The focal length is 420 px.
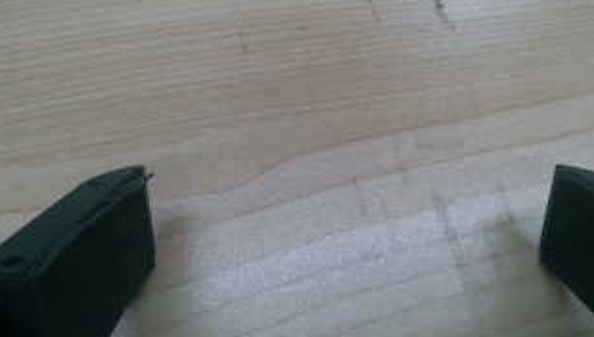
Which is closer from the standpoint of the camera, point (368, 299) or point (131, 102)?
point (368, 299)

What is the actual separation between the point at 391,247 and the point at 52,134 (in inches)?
3.73

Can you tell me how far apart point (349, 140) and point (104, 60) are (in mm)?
77

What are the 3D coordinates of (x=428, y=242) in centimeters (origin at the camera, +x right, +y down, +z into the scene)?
(3.1, 1.8, 9.9)

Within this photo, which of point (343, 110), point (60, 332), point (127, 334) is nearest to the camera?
point (60, 332)

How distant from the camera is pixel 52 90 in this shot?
12.0cm

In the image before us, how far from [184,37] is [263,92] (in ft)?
0.108

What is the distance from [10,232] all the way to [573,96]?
15.4 cm

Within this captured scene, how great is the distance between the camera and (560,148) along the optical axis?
0.358ft

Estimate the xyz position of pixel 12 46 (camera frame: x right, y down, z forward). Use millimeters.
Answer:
(-88, -37, 128)

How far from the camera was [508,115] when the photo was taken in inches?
4.48

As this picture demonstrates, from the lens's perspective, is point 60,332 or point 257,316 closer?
point 60,332

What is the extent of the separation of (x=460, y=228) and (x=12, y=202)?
112mm

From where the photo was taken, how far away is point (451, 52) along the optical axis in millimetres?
124

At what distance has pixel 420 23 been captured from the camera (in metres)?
0.129

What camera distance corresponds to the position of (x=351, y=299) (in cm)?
9.4

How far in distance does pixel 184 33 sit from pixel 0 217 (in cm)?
7.1

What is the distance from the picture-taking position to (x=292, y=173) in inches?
4.24

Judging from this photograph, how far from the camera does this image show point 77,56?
0.125m

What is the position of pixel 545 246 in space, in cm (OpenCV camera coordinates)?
(5.8, 1.8, 9.6)

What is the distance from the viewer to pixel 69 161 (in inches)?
4.35

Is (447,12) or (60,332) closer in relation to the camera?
(60,332)

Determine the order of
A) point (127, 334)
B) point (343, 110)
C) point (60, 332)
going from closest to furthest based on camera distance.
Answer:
point (60, 332) → point (127, 334) → point (343, 110)
